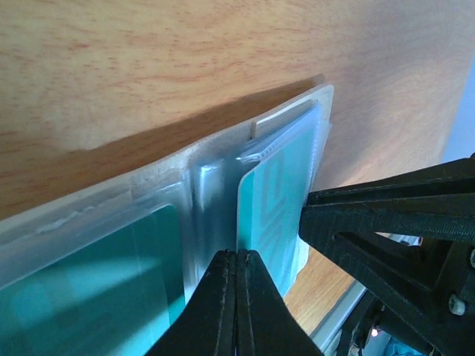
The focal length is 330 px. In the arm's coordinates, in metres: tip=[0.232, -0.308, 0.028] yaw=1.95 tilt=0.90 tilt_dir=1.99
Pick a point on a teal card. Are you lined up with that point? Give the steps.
Teal card: pixel (278, 197)
Where the gripper would land if lowered vertically: (204, 249)
Offset right in the picture ≈ 0.033 m
Offset up in the picture ≈ 0.005 m
Picture right, in the arm's axes = (cos(yaw), sin(yaw)) = (cos(1.95), sin(1.95)) = (-0.370, 0.929)
Picture up, in the arm's axes = (-sin(yaw), cos(yaw)) = (-0.929, -0.370)
Move = offset right × picture right + offset up × picture up = 0.033 × (-0.370, 0.929) + 0.005 × (-0.929, -0.370) = (-0.017, 0.029) m
Goal = tip + move = (0.232, -0.308) + (-0.017, 0.029) = (0.215, -0.279) m
Length of the move = √((-0.017)² + 0.029²) = 0.034 m
Lined up (within 0.02 m)? 0.034 ≥ 0.02, so no
